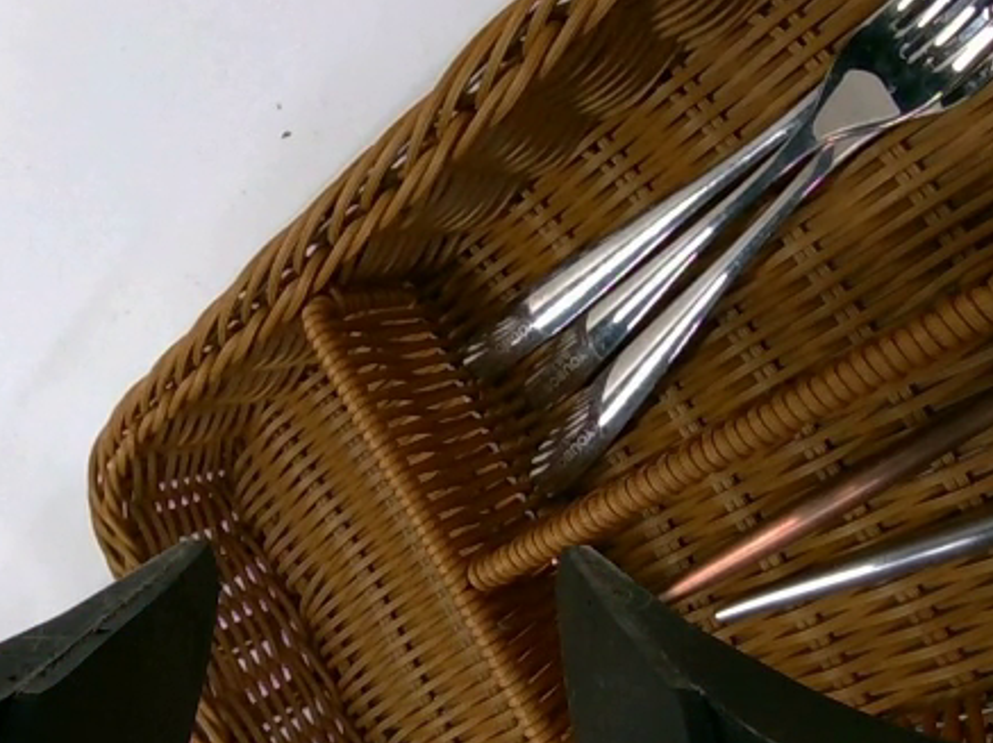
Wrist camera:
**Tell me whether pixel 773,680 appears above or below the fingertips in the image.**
below

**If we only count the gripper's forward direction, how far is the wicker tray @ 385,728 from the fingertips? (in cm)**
about 4.7cm

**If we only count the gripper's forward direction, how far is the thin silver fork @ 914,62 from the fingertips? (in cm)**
about 10.5cm

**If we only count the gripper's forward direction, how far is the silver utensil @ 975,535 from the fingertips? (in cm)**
about 3.5cm

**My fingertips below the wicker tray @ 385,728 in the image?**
nope

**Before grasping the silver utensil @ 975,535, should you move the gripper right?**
yep

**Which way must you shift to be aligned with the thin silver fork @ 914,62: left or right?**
right

